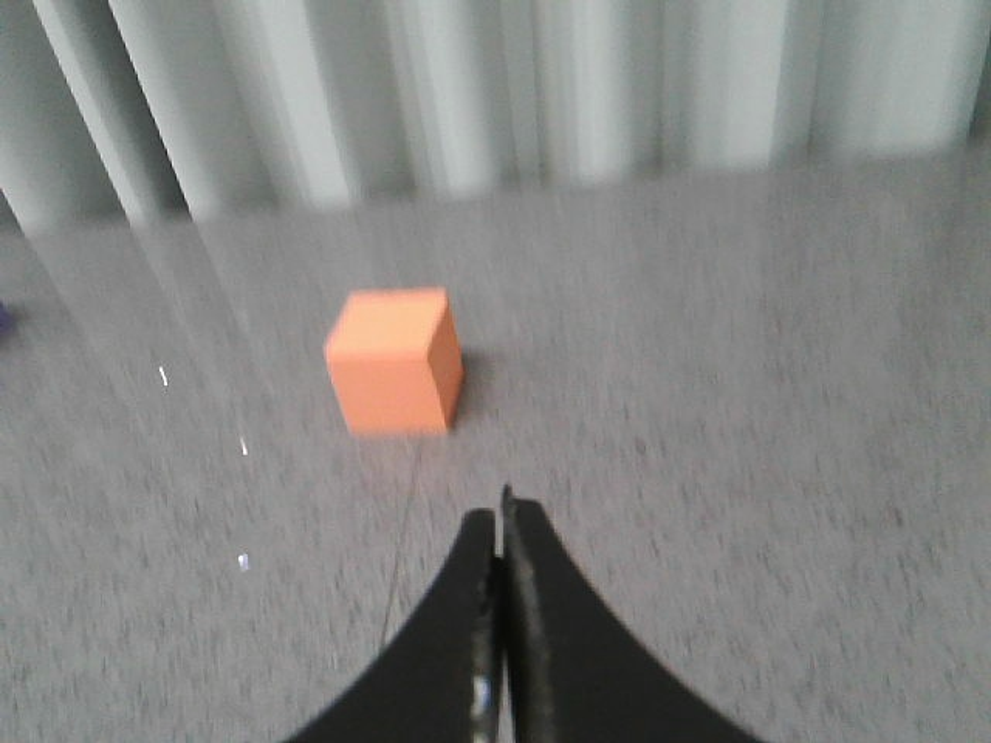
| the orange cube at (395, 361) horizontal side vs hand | left |
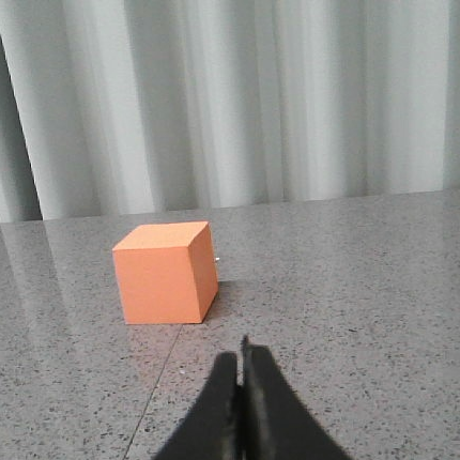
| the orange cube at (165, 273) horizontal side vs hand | left |
